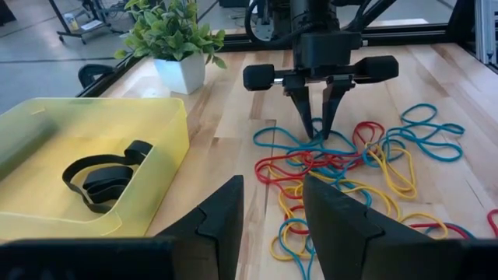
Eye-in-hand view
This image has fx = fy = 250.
The straight-line distance between the gripper tips and the translucent yellow bin located at (57, 131) is 425 millimetres.
